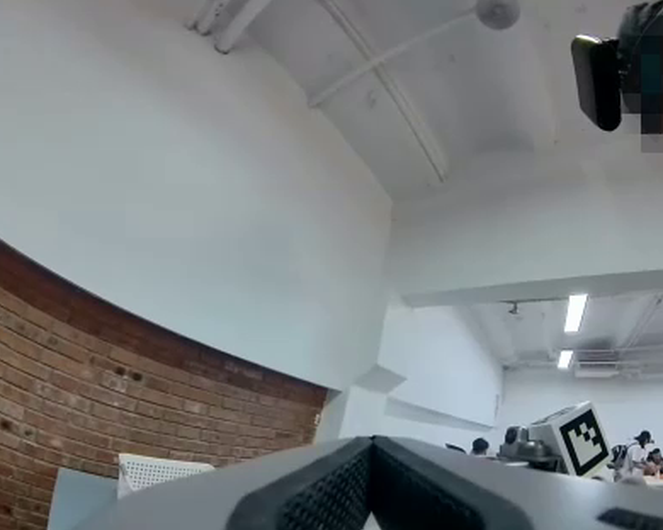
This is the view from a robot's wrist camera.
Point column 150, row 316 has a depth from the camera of 0.9 m.
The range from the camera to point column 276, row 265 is 1.3 m.
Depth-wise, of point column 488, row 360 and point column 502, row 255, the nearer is point column 502, row 255.
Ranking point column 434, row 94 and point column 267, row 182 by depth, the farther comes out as point column 434, row 94.
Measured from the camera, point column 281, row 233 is 1.4 m away.
